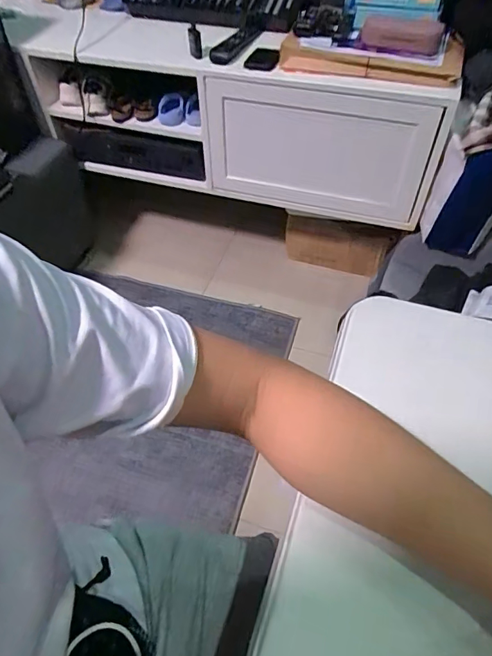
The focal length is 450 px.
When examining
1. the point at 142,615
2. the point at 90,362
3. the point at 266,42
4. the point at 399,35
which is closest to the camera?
the point at 90,362

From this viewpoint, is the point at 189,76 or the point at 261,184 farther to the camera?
the point at 261,184

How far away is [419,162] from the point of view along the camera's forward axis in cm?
104.4

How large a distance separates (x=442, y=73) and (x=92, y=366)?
0.992m

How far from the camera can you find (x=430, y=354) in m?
0.462

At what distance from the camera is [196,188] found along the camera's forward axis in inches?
52.16

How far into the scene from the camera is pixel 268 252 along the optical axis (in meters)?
1.601

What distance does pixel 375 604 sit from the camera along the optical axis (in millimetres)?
307

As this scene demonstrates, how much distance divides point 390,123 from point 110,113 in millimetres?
731

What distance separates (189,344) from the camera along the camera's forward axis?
0.317m

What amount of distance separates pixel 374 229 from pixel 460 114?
39.7cm

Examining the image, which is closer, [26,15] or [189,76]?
[189,76]

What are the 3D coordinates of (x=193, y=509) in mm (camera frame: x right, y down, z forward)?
(-127, 431, 1083)

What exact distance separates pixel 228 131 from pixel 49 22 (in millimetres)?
602

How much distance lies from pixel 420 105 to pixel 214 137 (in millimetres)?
500

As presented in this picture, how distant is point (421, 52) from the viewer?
961 millimetres

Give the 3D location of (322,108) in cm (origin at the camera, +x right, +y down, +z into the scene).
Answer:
(17.5, -49.9, 102.4)

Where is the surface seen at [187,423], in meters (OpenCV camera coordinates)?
(-0.045, 0.072, 0.343)

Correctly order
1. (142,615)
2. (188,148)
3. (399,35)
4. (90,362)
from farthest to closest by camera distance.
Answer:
1. (188,148)
2. (399,35)
3. (142,615)
4. (90,362)

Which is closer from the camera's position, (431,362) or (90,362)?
(90,362)

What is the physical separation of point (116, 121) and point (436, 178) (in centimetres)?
84.0

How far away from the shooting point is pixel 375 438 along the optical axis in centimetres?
31.2

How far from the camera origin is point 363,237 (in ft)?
4.586
